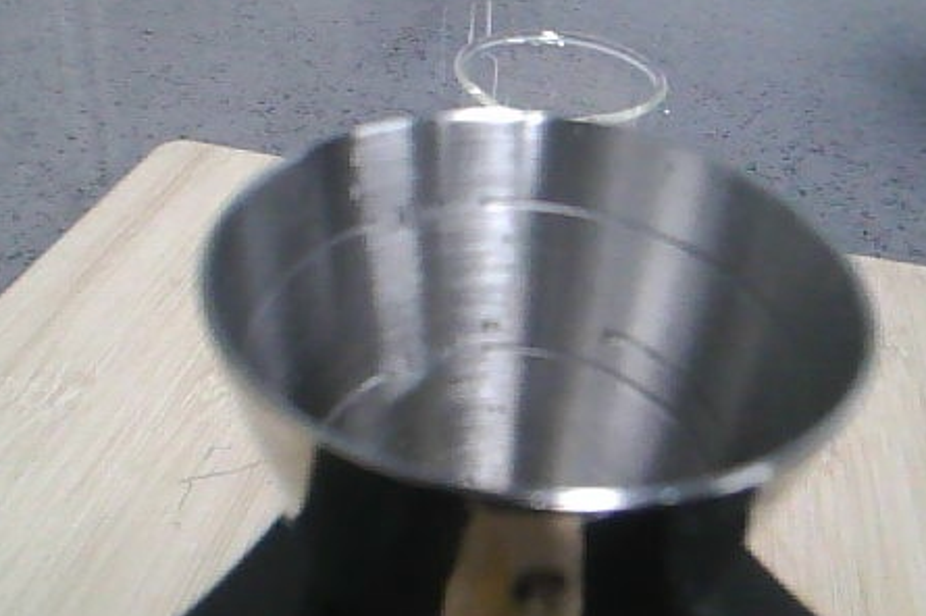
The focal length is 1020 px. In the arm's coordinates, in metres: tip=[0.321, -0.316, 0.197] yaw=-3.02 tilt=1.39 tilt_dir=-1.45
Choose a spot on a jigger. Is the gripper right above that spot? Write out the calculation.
Jigger: pixel (539, 302)
Spot straight below the gripper: (495, 510)
Offset right in the picture ≈ 0.003 m
Offset up in the picture ≈ -0.002 m
Picture right, in the arm's axes = (cos(yaw), sin(yaw)) = (cos(-3.02), sin(-3.02)) = (-0.993, -0.121)
Picture up, in the arm's axes = (-sin(yaw), cos(yaw)) = (0.121, -0.993)
Move = offset right * picture right + offset up * picture up = 0.003 * (-0.993, -0.121) + (-0.002) * (0.121, -0.993) = (-0.003, 0.002) m
New position = tip + move = (0.321, -0.316) + (-0.003, 0.002) = (0.318, -0.314) m
Length of the move = sqrt((-0.003)^2 + 0.002^2) = 0.004 m
Lined up (within 0.02 m)? 0.004 < 0.02, so yes
